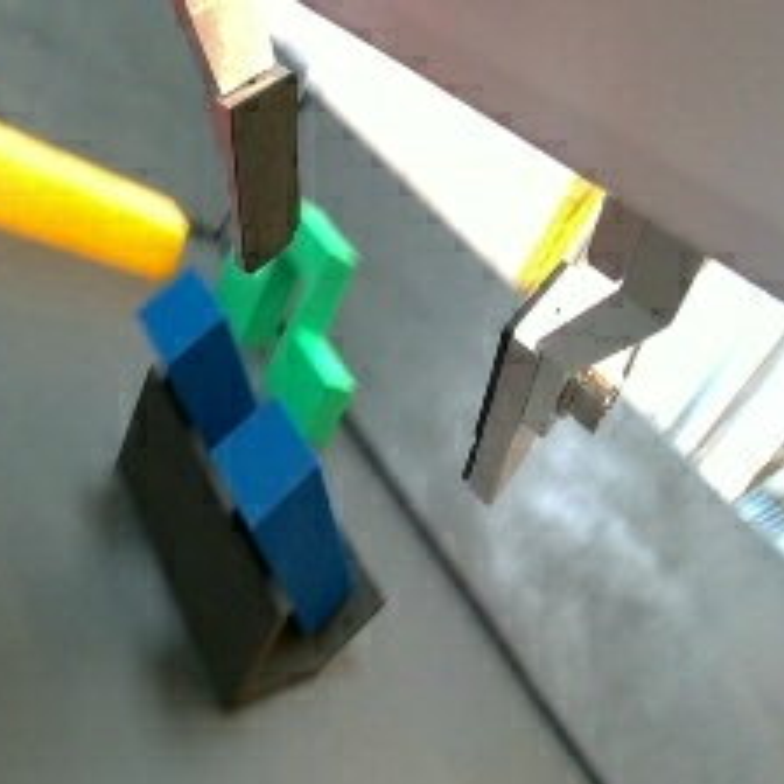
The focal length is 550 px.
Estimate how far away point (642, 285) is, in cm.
8.8
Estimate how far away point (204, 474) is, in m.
0.24
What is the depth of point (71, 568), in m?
0.23
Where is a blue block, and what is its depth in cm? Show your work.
Position in the image: (187, 323)
Edge pixels: (169, 373), (233, 344)
Apparent size = √((233 − 169)² + (373 − 344)²) = 70 px
Actual size ≈ 2.9 cm
Depth = focal length × actual size / apparent size = 550 × 2.9 / 70 = 22.8 cm
